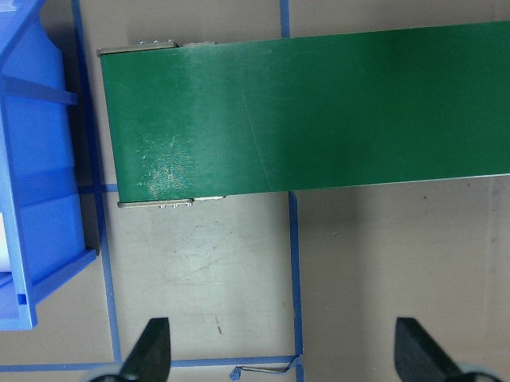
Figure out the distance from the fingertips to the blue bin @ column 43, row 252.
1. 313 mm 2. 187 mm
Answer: 1
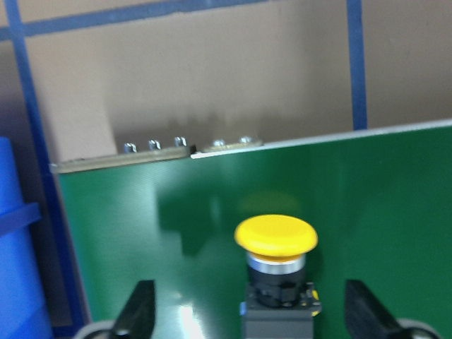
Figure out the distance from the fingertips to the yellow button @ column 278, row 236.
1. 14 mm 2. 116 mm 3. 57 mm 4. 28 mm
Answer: 4
